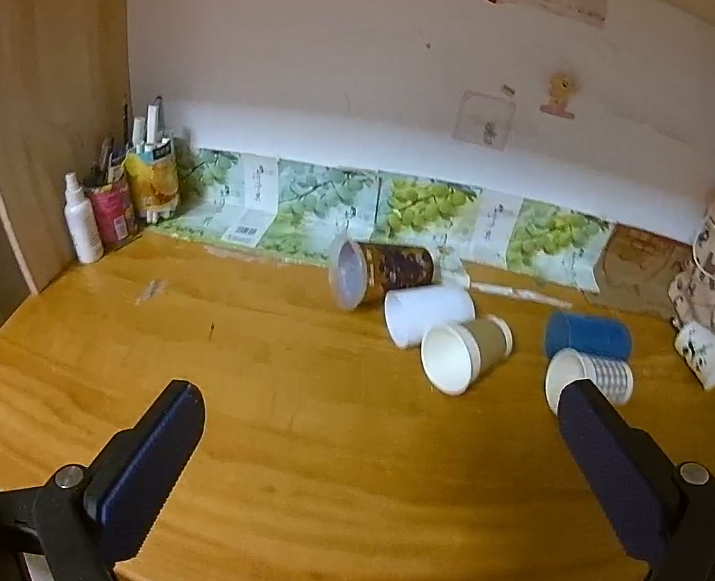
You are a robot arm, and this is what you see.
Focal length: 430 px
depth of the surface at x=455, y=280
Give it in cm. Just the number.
57.0

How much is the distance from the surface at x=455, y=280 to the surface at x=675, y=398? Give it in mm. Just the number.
347

